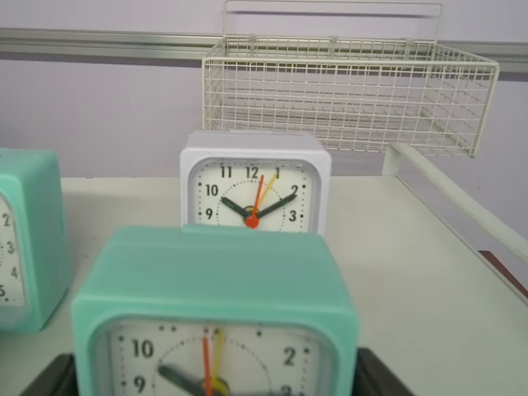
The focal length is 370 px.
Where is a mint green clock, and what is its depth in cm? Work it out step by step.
Location: (214, 317)
Edges: (75, 360), (354, 360)
Span in pixels = 354 - 75 = 279 px
Physical span: about 5.5 cm
Distance from the camera = focal length * physical span / span in pixels = 370 * 5.5 / 279 = 7.3 cm
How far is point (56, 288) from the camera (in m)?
0.149
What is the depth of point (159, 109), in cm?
55.6
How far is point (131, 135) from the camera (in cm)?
57.9
